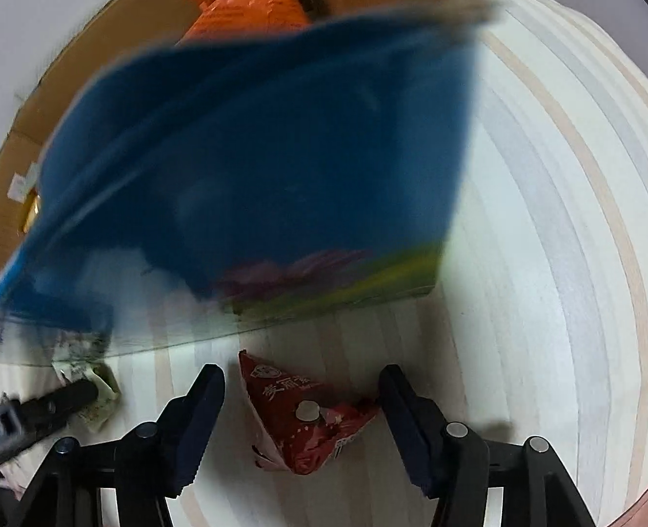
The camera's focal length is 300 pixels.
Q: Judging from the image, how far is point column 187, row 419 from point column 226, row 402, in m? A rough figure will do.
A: About 0.05 metres.
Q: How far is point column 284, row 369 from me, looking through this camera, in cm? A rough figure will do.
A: About 12 centimetres.
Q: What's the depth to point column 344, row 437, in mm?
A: About 87 millimetres.
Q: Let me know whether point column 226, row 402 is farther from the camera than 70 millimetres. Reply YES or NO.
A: YES.
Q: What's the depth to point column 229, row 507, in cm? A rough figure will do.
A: About 10 centimetres.
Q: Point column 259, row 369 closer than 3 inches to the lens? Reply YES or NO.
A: NO.
